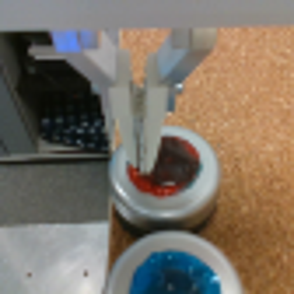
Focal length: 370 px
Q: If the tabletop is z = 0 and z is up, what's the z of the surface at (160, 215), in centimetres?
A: Its height is 3.1 cm.
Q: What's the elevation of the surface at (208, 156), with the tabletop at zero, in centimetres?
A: It's 3.7 cm up.
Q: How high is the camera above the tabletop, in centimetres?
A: It's 21.7 cm up.
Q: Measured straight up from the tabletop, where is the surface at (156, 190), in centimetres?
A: It's 3.7 cm up.
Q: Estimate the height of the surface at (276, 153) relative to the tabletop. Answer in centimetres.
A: Its height is 0.0 cm.
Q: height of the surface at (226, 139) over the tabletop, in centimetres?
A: It's 0.0 cm up.
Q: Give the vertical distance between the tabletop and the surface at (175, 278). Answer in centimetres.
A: It's 4.5 cm up.
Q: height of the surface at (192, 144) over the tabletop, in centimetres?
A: Its height is 4.0 cm.
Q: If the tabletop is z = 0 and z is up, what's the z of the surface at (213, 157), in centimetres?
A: It's 3.6 cm up.
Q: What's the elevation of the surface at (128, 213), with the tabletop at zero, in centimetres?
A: It's 2.4 cm up.
